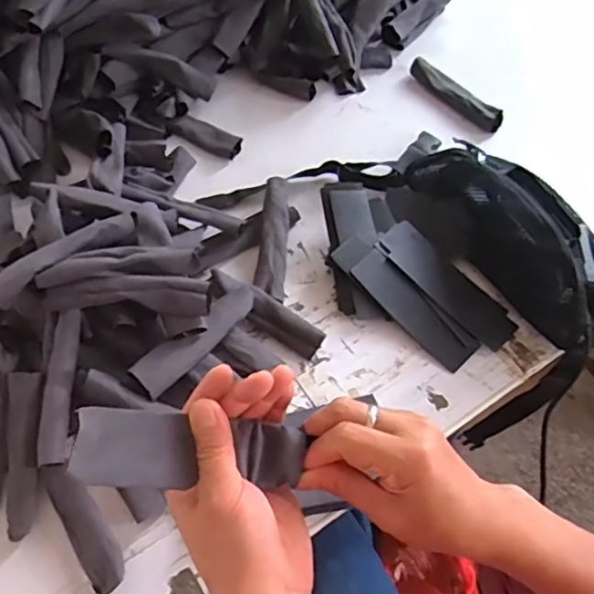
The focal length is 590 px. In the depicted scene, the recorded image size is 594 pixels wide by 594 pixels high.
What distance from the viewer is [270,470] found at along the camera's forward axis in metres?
0.36

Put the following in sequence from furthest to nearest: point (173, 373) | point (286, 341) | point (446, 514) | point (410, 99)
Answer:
point (410, 99), point (286, 341), point (173, 373), point (446, 514)

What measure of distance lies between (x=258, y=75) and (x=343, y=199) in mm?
267

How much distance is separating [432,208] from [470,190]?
0.05 m

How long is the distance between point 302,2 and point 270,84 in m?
0.11

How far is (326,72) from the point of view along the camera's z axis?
81.6cm

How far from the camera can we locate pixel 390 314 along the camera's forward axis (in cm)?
63.2

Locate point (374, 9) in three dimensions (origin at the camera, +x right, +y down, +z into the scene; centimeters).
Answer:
(10.6, -39.7, 81.9)

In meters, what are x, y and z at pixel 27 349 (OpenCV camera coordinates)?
(-0.265, 0.052, 0.572)

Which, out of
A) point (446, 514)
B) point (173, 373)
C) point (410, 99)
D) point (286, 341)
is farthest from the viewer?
point (410, 99)

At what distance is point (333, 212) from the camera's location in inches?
26.35

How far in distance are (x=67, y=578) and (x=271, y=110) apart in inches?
23.74

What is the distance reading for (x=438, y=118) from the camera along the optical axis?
0.81 metres

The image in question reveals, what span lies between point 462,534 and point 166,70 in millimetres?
630

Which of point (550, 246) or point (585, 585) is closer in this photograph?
point (585, 585)

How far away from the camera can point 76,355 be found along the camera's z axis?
540mm

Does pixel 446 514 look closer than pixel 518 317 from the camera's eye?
Yes

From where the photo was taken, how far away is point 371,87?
0.83 metres

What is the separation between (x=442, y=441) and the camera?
0.35m

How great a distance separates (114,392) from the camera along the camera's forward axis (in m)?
0.52

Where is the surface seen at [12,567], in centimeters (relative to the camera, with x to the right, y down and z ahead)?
(-24.2, 22.9, 49.5)

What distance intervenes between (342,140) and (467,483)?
21.28 inches
